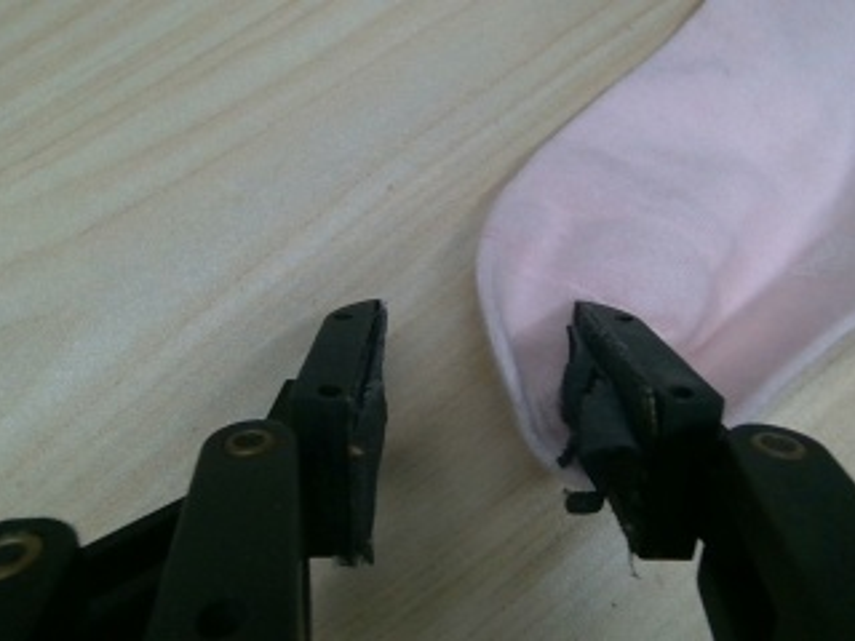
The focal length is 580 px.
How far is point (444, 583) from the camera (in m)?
0.105
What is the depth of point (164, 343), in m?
0.112
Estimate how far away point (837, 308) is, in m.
0.119
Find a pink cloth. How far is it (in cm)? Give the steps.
Location: (760, 190)
Opposite edges: (634, 75), (848, 327)
Apparent span = sqrt((848 - 634)**2 + (327 - 75)**2) = 331 px
Actual span ~ 7.0 cm
Distance = focal length * actual span / apparent span = 580 * 7.0 / 331 = 12.3 cm
